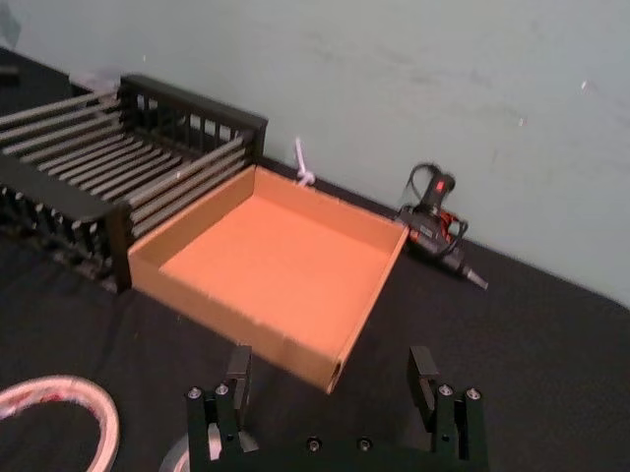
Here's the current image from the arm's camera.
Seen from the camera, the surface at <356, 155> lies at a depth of 524 mm.
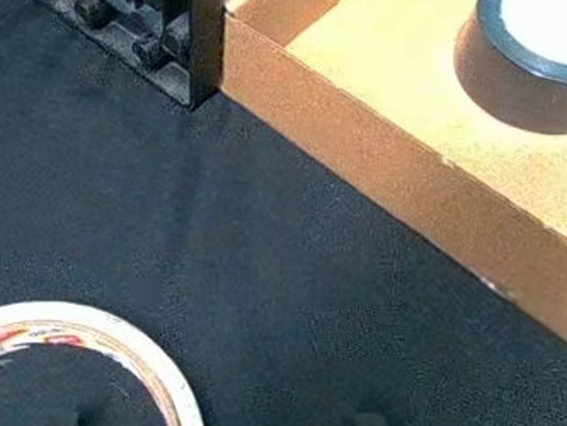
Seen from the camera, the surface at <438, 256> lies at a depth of 219 mm.
